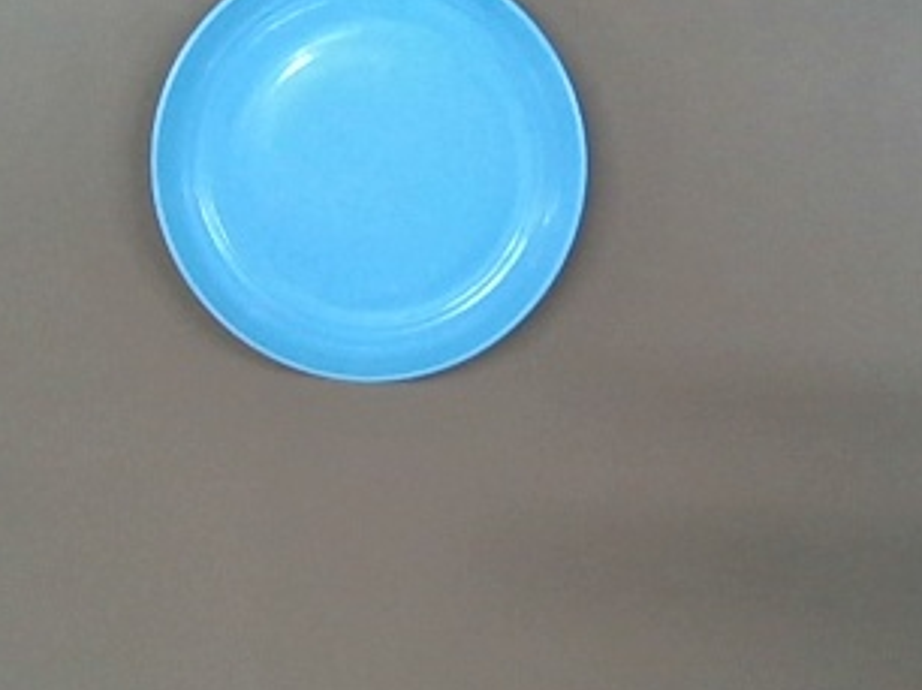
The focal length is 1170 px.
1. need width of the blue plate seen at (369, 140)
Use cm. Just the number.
19.9
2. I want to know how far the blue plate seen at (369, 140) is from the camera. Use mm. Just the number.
547
